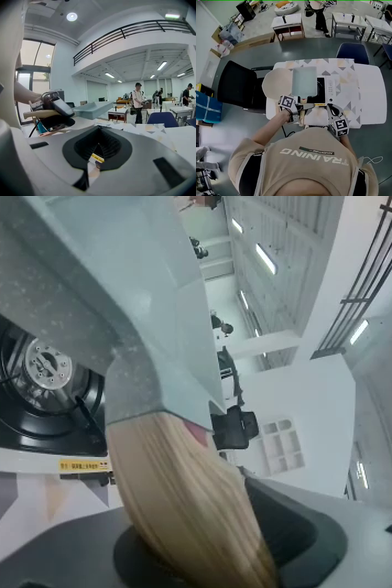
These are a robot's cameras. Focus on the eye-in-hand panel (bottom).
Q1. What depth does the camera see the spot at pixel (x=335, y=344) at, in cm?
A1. The depth is 299.6 cm.

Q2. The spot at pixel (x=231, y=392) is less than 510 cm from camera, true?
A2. yes

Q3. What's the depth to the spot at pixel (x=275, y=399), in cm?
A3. 304.9 cm from the camera.

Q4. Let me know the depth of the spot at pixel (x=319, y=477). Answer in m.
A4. The camera is 2.311 m from the spot at pixel (x=319, y=477).

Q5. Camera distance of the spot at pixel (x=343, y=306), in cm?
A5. Looks like 198.8 cm.

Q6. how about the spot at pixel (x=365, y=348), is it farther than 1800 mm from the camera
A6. yes

